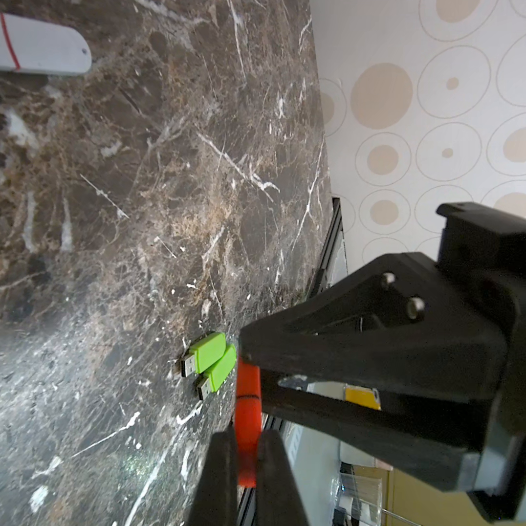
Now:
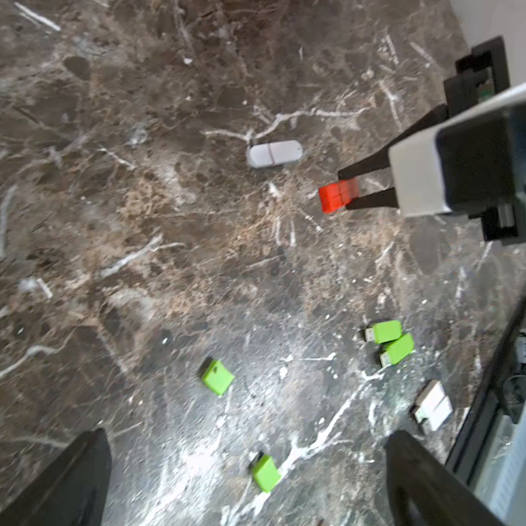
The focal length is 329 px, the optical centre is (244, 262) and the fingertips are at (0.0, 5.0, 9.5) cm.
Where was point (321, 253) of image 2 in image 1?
[124, 256]
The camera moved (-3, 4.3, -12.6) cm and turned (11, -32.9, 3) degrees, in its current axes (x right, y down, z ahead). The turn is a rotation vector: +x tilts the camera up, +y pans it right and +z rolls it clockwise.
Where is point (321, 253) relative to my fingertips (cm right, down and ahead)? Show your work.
Match in image 1: (124, 256)
Lens distortion: small
Corrected for the turn = (124, 256) rotated by (-11, 32.9, -3) degrees = (321, 322)
Parallax in y = 322 - 253 = 69 px
Pixels from centre = 322 - 262 = 60 px
Depth = (focal length * move down - pixels from centre * move ahead) / parallax = (329 * 4.3 - 60 * (-12.6)) / 69 = (1414.7 - (-756)) / 69 = 2170.7 / 69 = 31.5 cm
Right of the camera = (x - centre x) * depth / focal length = (321 - 244) * 31.5 / 329 = 7.4 cm
Down from the camera = (y - centre y) * depth / focal length = (253 - 262) * 31.5 / 329 = -0.9 cm
From the fingertips = (right, down, depth) - fingertips = (7.4, -0.9, 31.5) - (0.0, 5.0, 9.5) = (7.4, -5.9, 22.0) cm
Between the fingers? no
